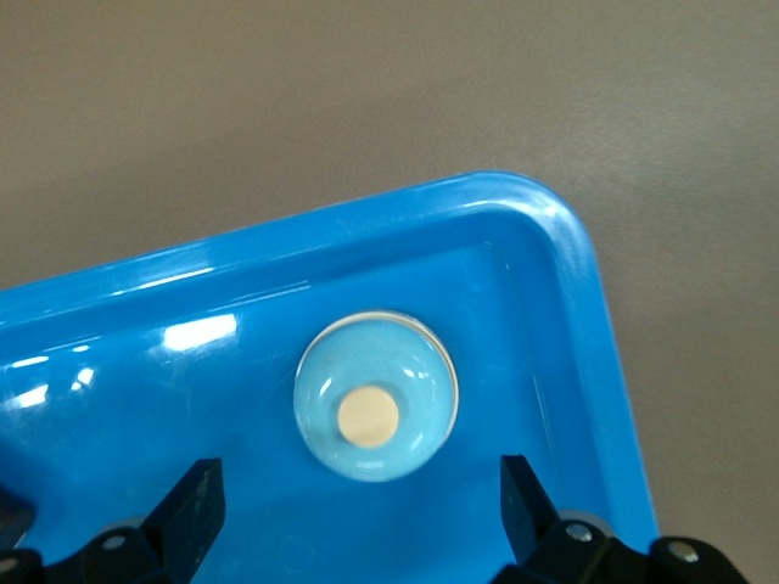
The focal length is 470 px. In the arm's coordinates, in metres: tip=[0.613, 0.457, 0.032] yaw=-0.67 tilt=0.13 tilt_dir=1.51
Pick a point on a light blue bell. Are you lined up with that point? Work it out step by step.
Light blue bell: pixel (374, 410)
Spot straight below the gripper: (361, 465)
Error right in the picture: about 0.006 m
Error up in the picture: about 0.023 m
Picture right, in the arm's axes = (cos(yaw), sin(yaw)) = (cos(-0.67), sin(-0.67)) = (0.784, -0.621)
Picture up, in the arm's axes = (-sin(yaw), cos(yaw)) = (0.621, 0.784)
Move = error right * picture right + error up * picture up = 0.006 * (0.784, -0.621) + 0.023 * (0.621, 0.784) = (0.019, 0.014) m
New position = tip + move = (0.613, 0.457) + (0.019, 0.014) = (0.632, 0.471) m
Length of the move = sqrt(0.019^2 + 0.014^2) = 0.024 m
Lined up (within 0.02 m)? 0.024 >= 0.02, so no
